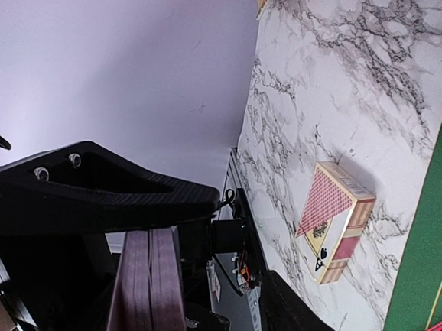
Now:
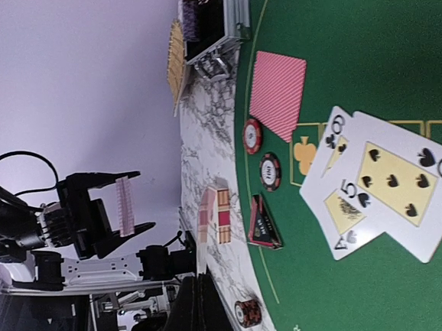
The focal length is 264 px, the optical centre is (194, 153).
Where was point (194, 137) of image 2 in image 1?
[292, 59]
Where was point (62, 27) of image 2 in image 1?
out of view
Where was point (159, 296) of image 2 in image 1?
hidden
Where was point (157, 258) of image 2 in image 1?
[195, 233]
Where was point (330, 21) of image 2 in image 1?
out of view
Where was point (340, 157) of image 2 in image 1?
out of view
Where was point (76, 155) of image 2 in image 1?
[95, 63]
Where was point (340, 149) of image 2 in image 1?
out of view
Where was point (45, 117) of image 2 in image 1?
[52, 8]
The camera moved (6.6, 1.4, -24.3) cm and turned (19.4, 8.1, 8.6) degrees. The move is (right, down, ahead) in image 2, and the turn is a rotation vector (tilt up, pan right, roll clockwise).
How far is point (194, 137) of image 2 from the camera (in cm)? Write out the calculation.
In image 1: (292, 59)
Lens distortion: too large to triangulate
Depth ≈ 58.6 cm
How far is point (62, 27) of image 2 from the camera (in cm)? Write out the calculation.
In image 1: out of view, so can't triangulate
Depth ≈ 60.9 cm
